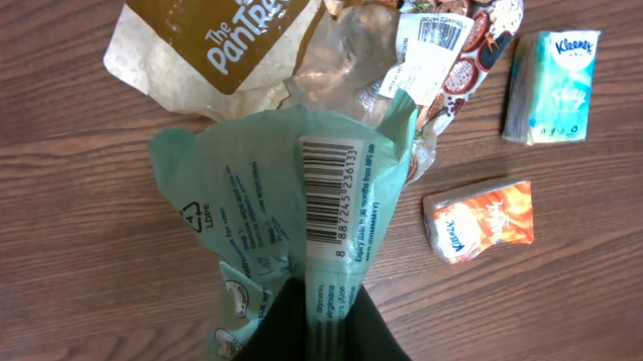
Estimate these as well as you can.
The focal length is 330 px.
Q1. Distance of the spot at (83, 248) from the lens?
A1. 24.2cm.

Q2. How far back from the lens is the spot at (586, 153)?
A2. 26.7cm.

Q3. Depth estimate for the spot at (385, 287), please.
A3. 28.0cm.

